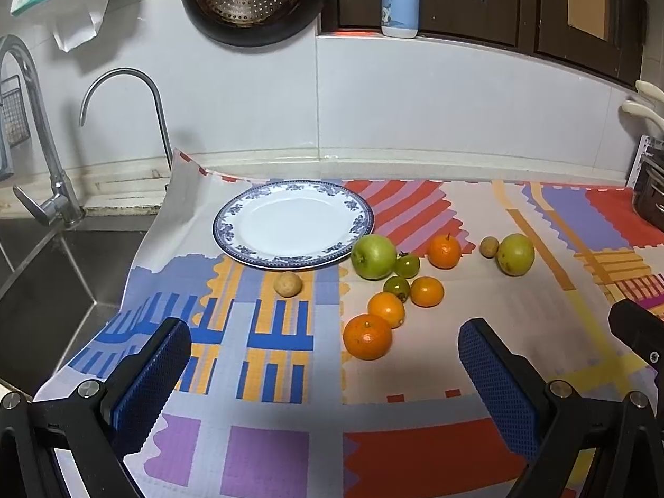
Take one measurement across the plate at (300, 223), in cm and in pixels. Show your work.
Physical size: about 21.7 cm
Opposite edges: (213, 225), (373, 225)
Size in pixels = 373 - 213 = 160 px
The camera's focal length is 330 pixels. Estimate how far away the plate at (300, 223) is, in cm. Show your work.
Distance = focal length * physical size / size in pixels = 330 * 21.7 / 160 = 44.8 cm
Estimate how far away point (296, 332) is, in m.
0.298
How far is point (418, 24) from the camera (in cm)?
42.4
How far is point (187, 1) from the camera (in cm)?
35.9
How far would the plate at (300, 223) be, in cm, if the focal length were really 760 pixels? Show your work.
Distance = focal length * physical size / size in pixels = 760 * 21.7 / 160 = 103.1 cm
